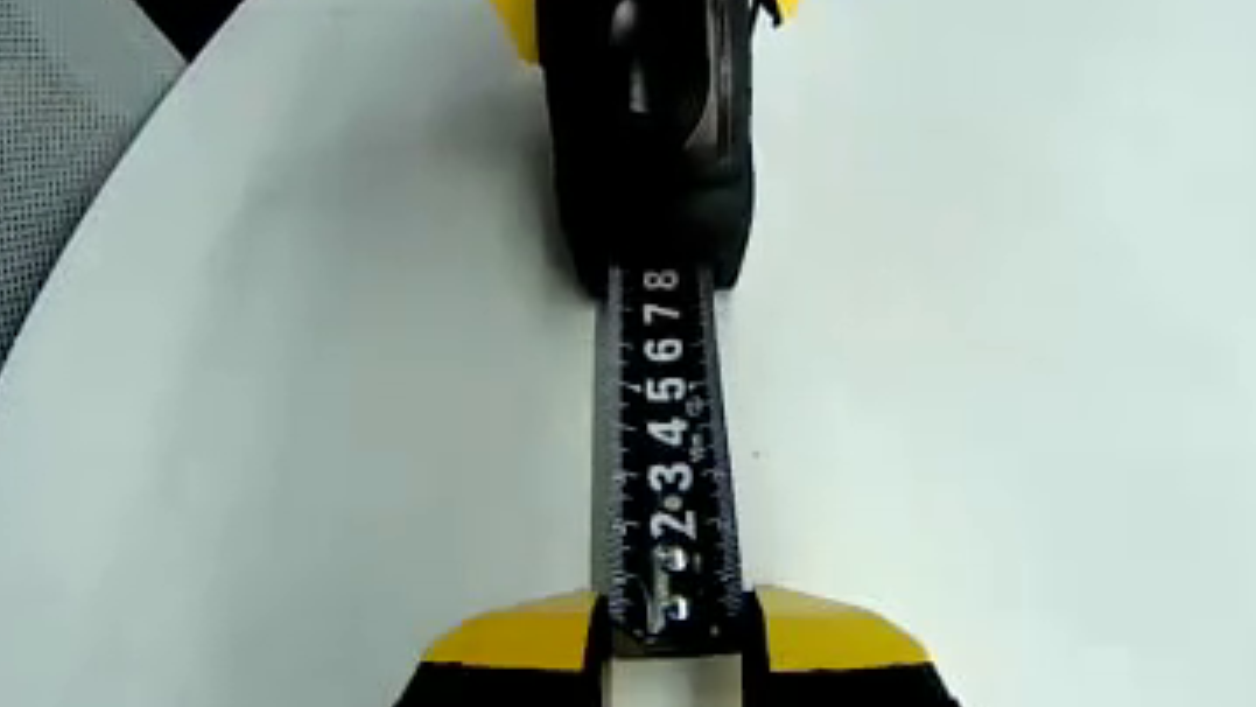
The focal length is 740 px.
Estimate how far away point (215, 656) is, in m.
0.118
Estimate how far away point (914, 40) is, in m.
0.256
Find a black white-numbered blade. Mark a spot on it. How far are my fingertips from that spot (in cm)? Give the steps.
Where the fingertips would meet: pixel (680, 585), depth ≈ 12.5 cm
Black white-numbered blade: pixel (673, 516), depth ≈ 12.2 cm
Ahead = object depth - fingertip depth = 12.2 - 12.5 = -0.3 cm
Right of the fingertips ≈ -0.1 cm
Down from the fingertips ≈ -1.6 cm
Straight-line distance = √(ahead² + right² + down²) = √((-0.3)² + (-0.1)² + (-1.6)²) = 1.6 cm
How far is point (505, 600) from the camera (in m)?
0.129
